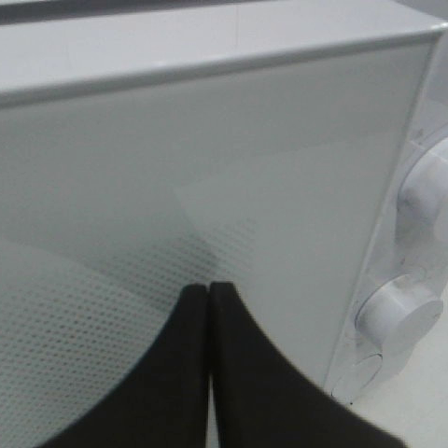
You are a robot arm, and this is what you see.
> The round button at <400, 313> is how far from the camera?
A. 5 in B. 15 in C. 8 in
C
> 4 in: is the round button at <400, 313> wider than that?
A. No B. Yes
A
